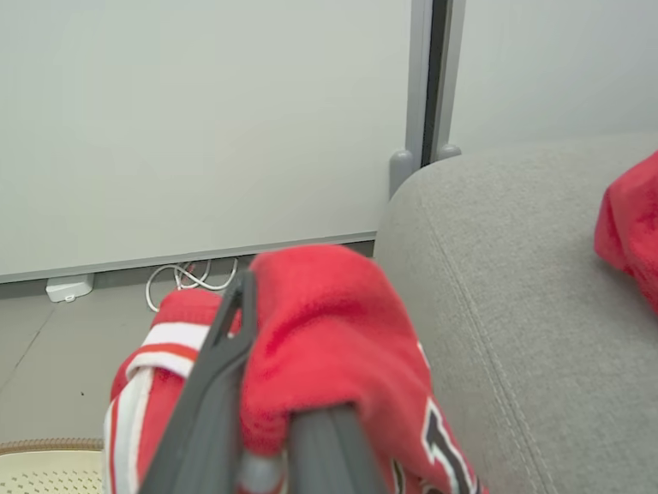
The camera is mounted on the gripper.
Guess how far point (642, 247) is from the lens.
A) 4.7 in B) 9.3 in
B) 9.3 in

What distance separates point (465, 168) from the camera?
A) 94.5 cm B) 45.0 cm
B) 45.0 cm

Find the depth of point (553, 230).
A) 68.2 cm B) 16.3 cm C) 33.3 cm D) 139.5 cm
C) 33.3 cm

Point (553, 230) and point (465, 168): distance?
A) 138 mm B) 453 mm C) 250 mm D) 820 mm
A) 138 mm

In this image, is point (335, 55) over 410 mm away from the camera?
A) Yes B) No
A) Yes

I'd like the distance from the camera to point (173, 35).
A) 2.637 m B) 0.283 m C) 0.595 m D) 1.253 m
C) 0.595 m

